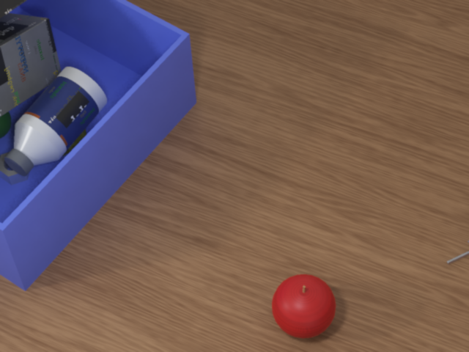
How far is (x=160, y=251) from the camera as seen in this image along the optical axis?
127.2 centimetres

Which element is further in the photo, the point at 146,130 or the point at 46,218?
the point at 146,130

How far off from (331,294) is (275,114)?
0.268 m

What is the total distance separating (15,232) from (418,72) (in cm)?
51.3

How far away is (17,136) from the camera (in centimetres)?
128.8

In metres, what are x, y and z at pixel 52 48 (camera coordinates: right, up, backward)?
(-0.206, 0.145, -1.353)

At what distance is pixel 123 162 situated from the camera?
4.264ft

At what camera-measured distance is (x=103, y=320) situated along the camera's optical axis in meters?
1.229

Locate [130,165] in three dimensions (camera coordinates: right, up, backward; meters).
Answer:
(-0.114, 0.012, -1.318)

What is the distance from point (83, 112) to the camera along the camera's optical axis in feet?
4.276

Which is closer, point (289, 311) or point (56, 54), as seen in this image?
point (289, 311)

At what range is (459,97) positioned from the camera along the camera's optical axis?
1.373m

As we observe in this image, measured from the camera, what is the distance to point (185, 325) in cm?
122.2

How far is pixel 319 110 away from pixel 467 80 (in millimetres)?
176

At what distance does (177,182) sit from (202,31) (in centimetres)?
21.9

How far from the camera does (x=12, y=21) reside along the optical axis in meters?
1.347

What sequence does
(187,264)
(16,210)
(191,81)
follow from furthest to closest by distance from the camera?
(191,81), (187,264), (16,210)
